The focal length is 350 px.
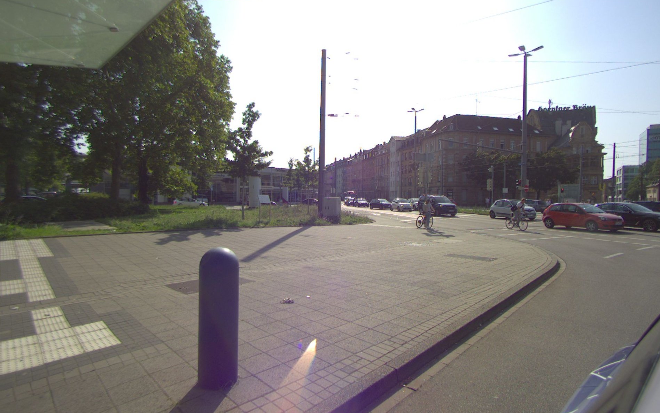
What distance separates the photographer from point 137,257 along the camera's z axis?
7780 millimetres

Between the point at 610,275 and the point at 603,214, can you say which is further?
the point at 603,214

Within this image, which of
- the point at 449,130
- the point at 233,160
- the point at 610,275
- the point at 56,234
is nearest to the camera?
the point at 610,275

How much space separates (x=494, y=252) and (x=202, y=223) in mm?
10480

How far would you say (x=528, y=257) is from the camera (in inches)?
346

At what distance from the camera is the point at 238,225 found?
14.4 meters

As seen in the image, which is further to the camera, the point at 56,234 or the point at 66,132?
the point at 66,132

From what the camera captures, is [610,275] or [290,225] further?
[290,225]

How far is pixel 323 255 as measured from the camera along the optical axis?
913cm

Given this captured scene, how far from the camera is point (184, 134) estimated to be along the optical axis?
29694 mm

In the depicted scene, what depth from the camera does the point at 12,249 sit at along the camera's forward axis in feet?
26.8

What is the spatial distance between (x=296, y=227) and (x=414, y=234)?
5199 millimetres

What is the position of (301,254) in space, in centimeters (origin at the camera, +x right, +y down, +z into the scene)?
(-75, 121, 905)

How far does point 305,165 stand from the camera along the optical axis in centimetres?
2867

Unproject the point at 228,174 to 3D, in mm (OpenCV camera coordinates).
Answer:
(-5105, -1558, 17264)

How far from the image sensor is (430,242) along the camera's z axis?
12473 millimetres

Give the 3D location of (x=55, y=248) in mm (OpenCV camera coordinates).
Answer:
(-6724, 983, 8351)

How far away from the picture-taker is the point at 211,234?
11944 millimetres

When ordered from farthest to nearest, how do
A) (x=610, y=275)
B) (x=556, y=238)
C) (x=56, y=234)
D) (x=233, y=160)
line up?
(x=233, y=160) > (x=556, y=238) > (x=56, y=234) > (x=610, y=275)

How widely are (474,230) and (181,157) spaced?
2011 cm

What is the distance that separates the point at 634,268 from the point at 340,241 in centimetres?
752

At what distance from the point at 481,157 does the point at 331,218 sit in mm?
52975

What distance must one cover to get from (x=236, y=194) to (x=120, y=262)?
60670 millimetres
